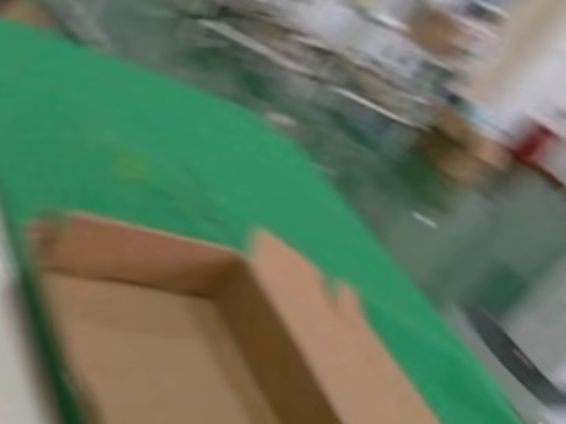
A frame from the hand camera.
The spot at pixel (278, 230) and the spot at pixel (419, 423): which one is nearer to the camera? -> spot at pixel (419, 423)
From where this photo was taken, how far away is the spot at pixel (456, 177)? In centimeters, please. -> 569.4
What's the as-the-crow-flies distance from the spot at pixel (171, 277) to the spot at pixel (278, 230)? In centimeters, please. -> 27.3
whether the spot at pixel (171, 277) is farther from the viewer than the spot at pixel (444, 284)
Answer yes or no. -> No
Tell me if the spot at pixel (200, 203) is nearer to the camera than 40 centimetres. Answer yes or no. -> No
